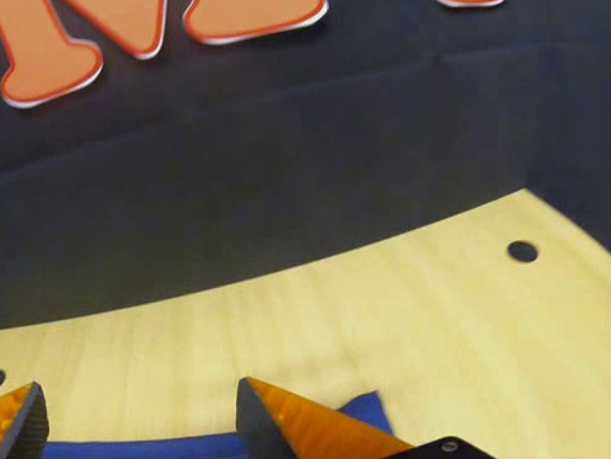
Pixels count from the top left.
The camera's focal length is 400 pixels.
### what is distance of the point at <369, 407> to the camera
37.8 cm.

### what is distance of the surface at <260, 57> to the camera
38.8 cm.

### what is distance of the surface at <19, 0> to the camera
25.2 cm.

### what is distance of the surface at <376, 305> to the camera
54.1 cm.

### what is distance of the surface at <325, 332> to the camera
50.4 cm.

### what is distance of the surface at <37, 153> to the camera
36.4 cm.

